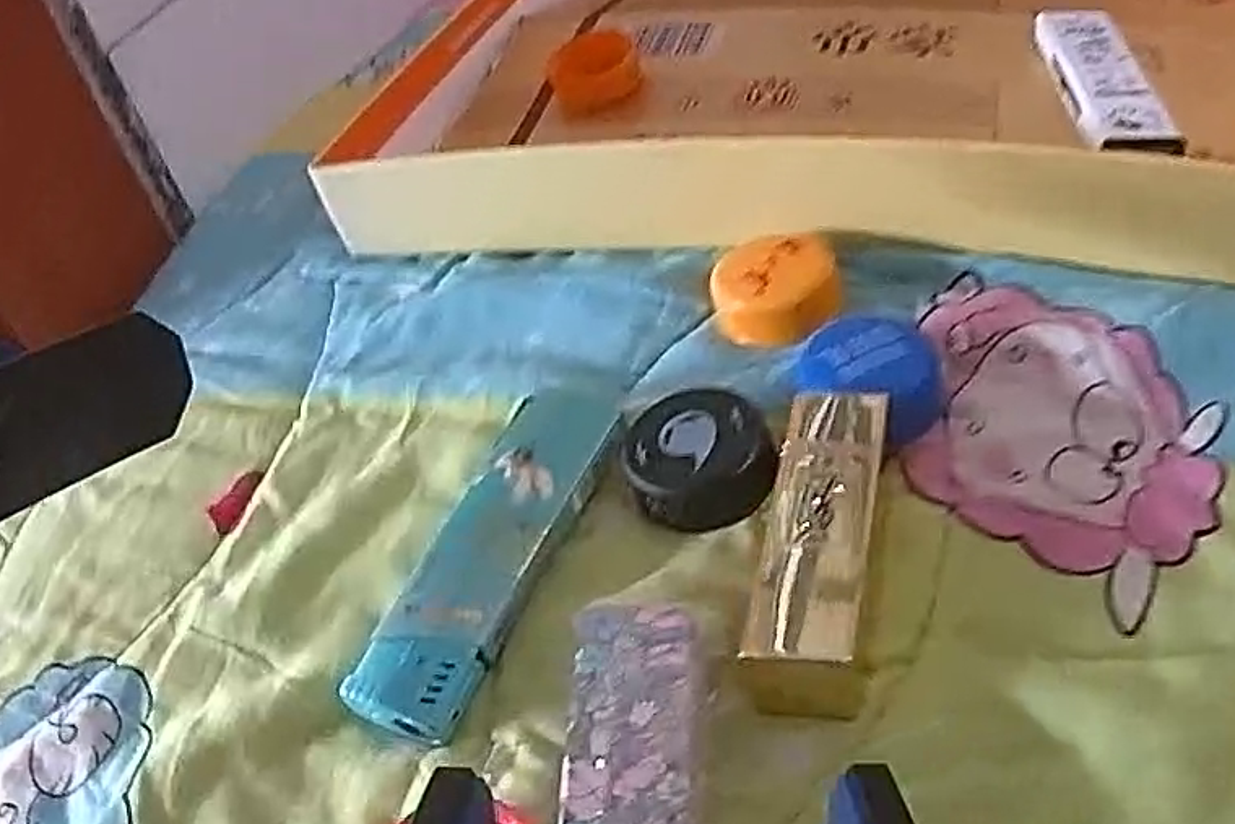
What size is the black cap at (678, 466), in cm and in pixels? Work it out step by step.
Actual size ≈ 3.0 cm
Endpoints: (627, 484), (772, 436)
Apparent size = √((772 - 627)² + (484 - 436)²) = 153 px
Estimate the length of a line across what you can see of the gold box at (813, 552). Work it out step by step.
Actual size ≈ 1.9 cm
Endpoints: (759, 548), (869, 557)
Apparent size = √((869 - 759)² + (557 - 548)²) = 110 px
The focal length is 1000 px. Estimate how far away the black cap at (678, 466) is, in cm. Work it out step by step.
Depth = focal length · actual size / apparent size = 1000 · 3.0 / 153 = 19.6 cm
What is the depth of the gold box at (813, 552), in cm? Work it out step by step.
Depth = focal length · actual size / apparent size = 1000 · 1.9 / 110 = 17.3 cm
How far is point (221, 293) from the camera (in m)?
0.293
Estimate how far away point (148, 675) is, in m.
0.201
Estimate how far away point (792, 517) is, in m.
0.172
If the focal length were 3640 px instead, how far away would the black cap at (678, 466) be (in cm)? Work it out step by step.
Depth = focal length · actual size / apparent size = 3640 · 3.0 / 153 = 71.4 cm
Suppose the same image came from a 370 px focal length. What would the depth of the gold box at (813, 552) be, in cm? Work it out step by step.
Depth = focal length · actual size / apparent size = 370 · 1.9 / 110 = 6.4 cm
